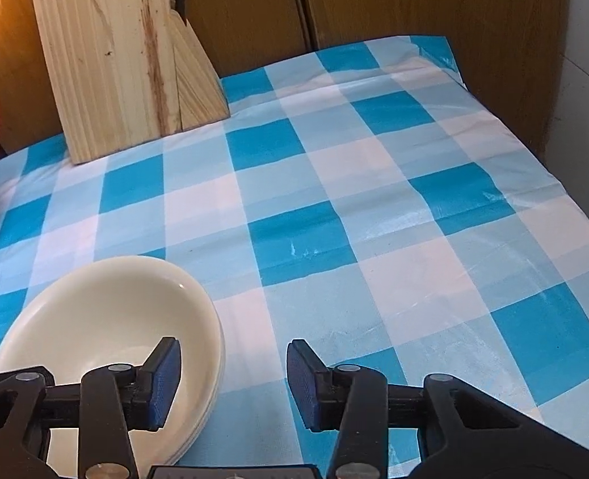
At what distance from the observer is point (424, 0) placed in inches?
15.56

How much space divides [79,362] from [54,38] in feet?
0.852

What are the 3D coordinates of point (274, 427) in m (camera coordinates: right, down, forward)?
(-0.007, 0.085, 0.179)

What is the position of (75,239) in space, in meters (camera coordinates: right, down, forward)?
(-0.164, -0.001, 0.289)

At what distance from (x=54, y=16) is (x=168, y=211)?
186mm

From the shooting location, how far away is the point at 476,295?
210mm

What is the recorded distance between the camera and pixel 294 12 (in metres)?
0.388

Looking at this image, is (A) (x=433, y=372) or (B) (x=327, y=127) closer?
(A) (x=433, y=372)

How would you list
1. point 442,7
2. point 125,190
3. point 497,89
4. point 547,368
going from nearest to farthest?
1. point 547,368
2. point 125,190
3. point 442,7
4. point 497,89

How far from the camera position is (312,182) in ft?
0.944

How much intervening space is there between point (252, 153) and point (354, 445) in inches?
11.03

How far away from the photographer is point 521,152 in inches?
11.02

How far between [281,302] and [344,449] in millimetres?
163

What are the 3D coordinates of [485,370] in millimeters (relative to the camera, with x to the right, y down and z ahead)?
(93, 61, 182)

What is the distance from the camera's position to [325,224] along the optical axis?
10.25 inches

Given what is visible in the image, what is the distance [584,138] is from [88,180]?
63.7 centimetres

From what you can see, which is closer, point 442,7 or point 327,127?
point 327,127

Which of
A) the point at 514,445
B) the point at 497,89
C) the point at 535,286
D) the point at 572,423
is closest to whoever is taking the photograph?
the point at 514,445

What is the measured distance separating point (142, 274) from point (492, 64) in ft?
1.643

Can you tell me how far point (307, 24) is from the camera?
40.1 cm

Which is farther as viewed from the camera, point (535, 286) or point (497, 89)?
point (497, 89)

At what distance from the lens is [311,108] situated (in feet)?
1.167

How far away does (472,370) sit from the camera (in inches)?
7.19
